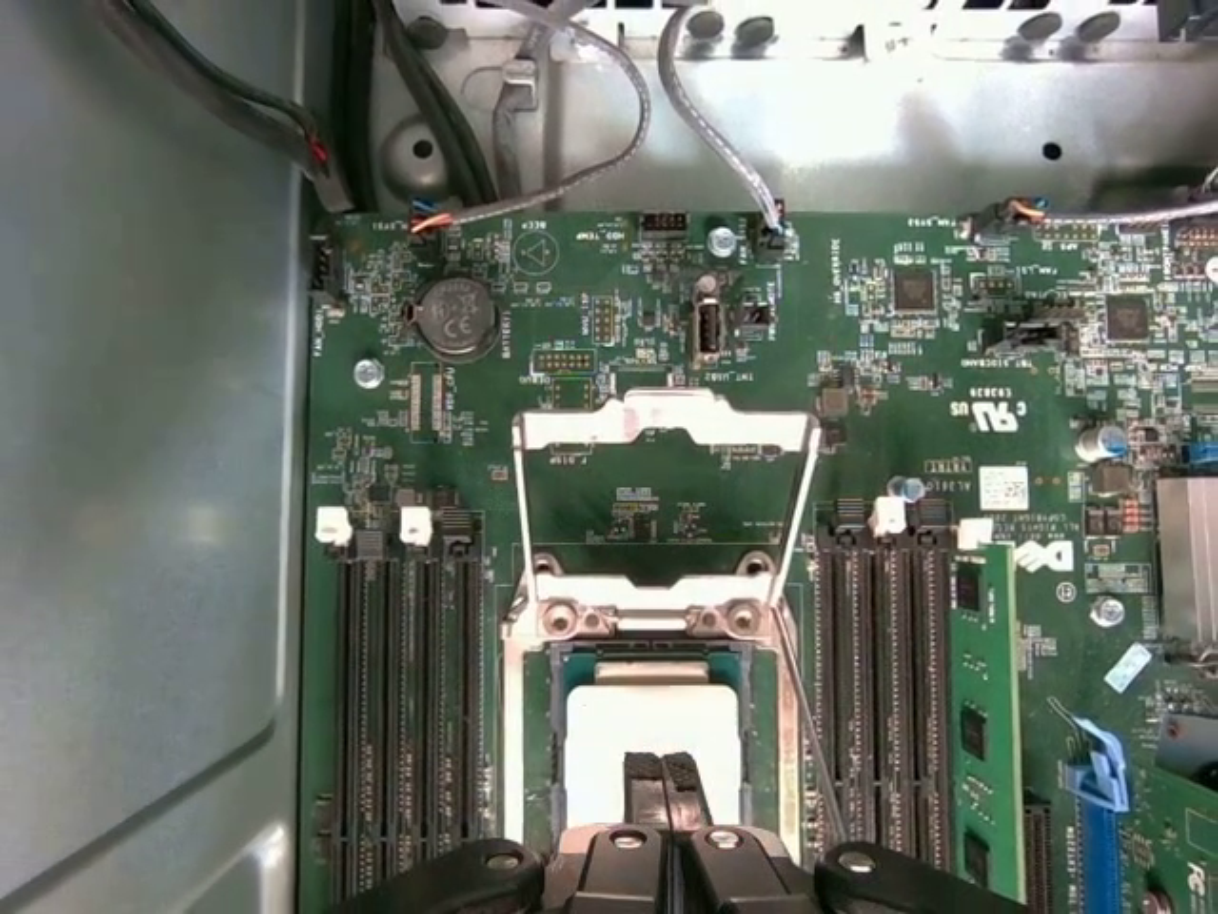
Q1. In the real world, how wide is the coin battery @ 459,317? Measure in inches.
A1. Something like 0.8 in.

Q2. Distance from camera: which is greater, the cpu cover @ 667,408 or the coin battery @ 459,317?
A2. That's the coin battery.

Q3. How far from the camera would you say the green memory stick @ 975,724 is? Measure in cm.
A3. Roughly 17.7 cm.

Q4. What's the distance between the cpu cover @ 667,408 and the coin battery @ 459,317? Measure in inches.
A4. Around 3.1 in.

